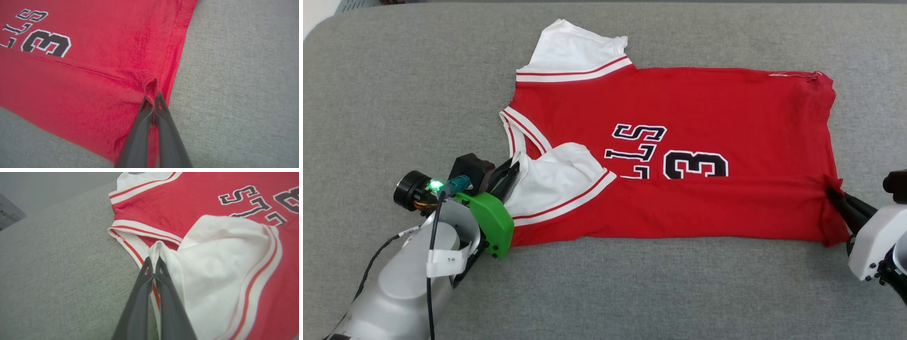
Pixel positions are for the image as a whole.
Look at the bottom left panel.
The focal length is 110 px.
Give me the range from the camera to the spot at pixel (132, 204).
approximately 16.8 cm
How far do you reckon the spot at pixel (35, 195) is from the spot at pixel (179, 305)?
approximately 58.9 cm
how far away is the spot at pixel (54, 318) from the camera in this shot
approximately 10.9 cm
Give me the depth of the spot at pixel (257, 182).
approximately 17.7 cm
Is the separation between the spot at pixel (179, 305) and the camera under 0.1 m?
yes
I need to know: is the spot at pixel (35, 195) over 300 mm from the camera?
yes
